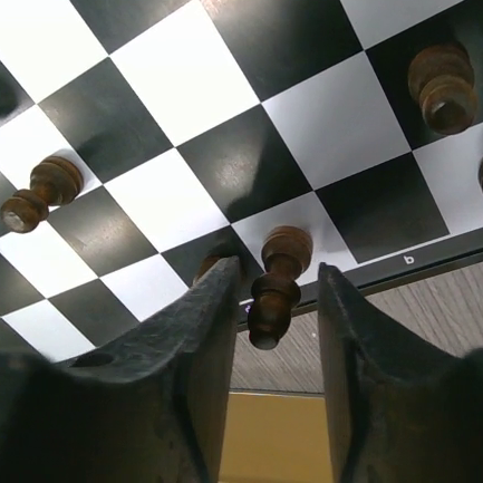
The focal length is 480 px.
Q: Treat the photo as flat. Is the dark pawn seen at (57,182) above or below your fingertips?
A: Above.
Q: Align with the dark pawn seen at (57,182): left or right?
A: Left.
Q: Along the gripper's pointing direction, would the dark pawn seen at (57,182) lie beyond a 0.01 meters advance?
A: Yes.
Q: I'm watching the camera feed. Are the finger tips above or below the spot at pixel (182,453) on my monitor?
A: Above.
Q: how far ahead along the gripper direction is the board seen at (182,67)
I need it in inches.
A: 1.4 inches.
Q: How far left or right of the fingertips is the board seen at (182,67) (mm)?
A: Left by 25 millimeters.
